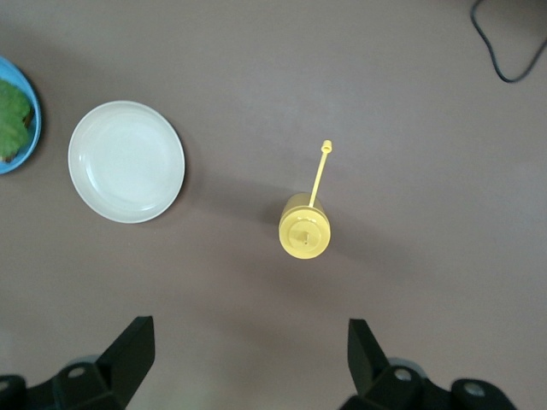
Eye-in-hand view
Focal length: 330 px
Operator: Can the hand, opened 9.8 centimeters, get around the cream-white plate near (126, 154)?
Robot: No.
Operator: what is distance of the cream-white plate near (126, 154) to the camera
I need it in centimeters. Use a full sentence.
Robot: The estimated depth of the cream-white plate near (126, 154) from the camera is 55.7 centimeters.
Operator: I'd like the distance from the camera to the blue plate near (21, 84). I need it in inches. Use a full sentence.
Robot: In camera coordinates, the blue plate near (21, 84) has a depth of 21.2 inches.
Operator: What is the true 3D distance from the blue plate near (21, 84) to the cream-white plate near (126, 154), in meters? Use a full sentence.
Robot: The distance separating the blue plate near (21, 84) and the cream-white plate near (126, 154) is roughly 0.200 meters.
